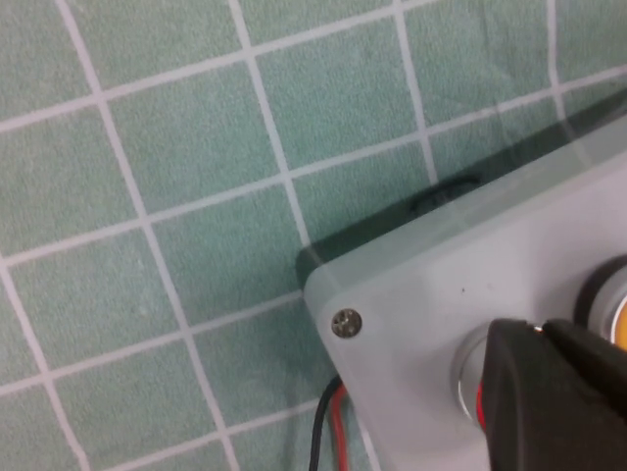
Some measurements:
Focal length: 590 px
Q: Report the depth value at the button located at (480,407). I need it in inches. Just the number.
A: 5.0
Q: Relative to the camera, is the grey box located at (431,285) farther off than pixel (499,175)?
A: no
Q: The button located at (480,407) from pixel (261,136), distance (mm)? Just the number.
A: 105
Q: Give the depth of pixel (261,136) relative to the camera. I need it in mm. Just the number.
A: 188
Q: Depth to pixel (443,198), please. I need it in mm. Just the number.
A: 197
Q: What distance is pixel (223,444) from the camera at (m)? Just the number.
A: 0.204
